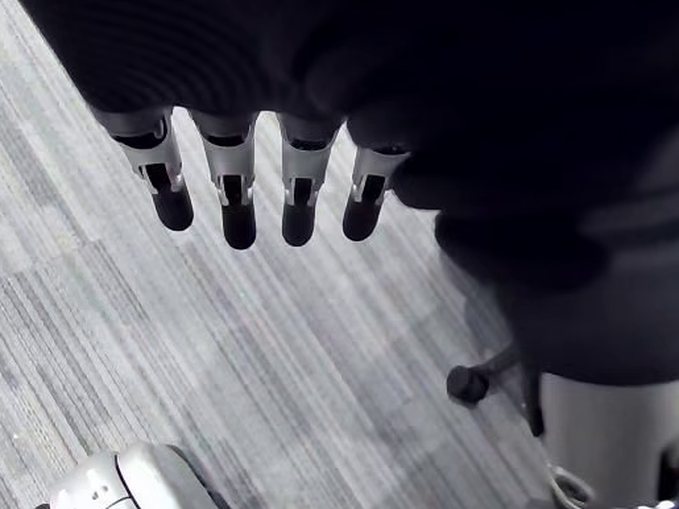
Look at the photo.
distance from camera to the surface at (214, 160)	13.8 centimeters
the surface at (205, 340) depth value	56.7 centimeters
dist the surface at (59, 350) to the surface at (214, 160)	50.5 centimeters
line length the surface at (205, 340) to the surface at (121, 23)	55.7 centimeters
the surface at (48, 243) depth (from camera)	53.7 centimeters
